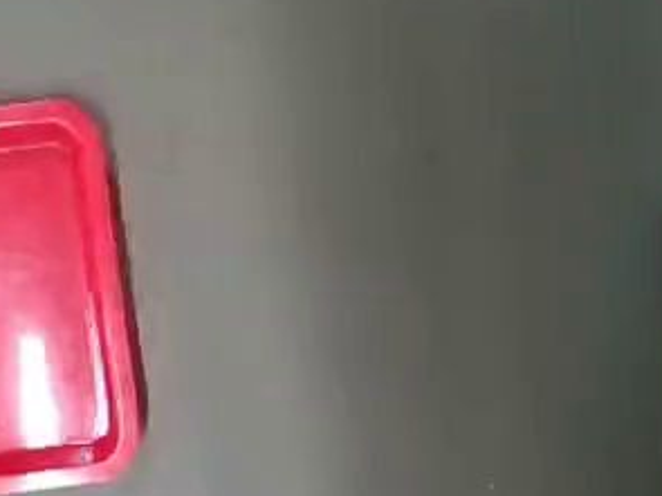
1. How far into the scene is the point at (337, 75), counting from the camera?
Maybe 63 centimeters.
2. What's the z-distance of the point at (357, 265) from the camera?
63 centimeters or so.
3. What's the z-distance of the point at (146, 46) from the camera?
Estimated at 61 centimeters.
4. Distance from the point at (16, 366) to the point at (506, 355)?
Somewhere around 35 centimeters.
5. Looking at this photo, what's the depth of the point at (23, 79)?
I'd say 59 centimeters.
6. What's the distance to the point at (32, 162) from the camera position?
Roughly 59 centimeters from the viewpoint.
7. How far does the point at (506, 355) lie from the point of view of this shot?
Somewhere near 64 centimeters.
